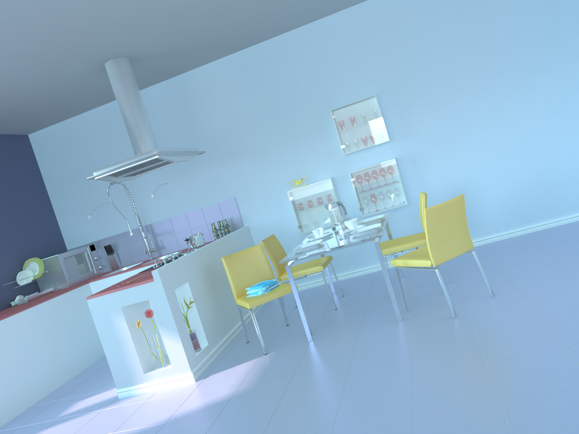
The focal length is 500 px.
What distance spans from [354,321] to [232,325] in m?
1.12

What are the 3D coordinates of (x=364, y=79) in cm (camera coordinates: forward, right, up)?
(477, 72, 131)

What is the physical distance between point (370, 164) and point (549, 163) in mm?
1593

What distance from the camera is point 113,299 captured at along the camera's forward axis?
3.45 meters

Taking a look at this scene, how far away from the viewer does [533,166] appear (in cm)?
454

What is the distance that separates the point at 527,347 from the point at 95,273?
14.9 ft

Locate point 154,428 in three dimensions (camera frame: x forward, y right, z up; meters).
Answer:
(2.82, -0.76, -1.19)

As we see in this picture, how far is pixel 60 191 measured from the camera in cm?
570

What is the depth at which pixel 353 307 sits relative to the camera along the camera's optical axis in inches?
157

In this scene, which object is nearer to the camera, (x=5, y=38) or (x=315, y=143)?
(x=5, y=38)

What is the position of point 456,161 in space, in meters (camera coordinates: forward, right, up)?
(4.68, 1.55, 0.52)

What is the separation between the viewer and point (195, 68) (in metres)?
5.14

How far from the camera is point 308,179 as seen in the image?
16.5ft

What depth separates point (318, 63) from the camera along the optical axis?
4.85 m

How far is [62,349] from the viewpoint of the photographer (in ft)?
14.8

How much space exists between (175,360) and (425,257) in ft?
5.91

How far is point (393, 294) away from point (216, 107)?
2855mm

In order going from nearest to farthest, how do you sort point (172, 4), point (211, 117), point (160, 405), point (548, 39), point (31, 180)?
point (160, 405), point (172, 4), point (548, 39), point (211, 117), point (31, 180)

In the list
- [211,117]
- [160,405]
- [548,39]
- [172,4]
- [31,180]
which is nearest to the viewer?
[160,405]

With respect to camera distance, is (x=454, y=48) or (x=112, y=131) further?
(x=112, y=131)

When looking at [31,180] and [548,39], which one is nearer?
[548,39]

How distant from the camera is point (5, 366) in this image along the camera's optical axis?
3.90 metres

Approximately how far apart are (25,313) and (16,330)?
0.17 meters
